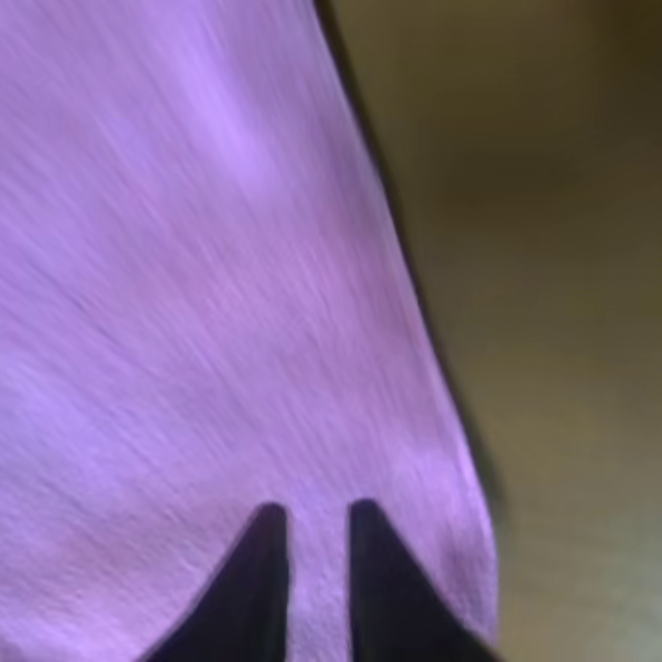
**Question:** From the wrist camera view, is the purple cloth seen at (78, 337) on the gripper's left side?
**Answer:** Yep.

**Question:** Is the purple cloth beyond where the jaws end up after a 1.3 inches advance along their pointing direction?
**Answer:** Yep.

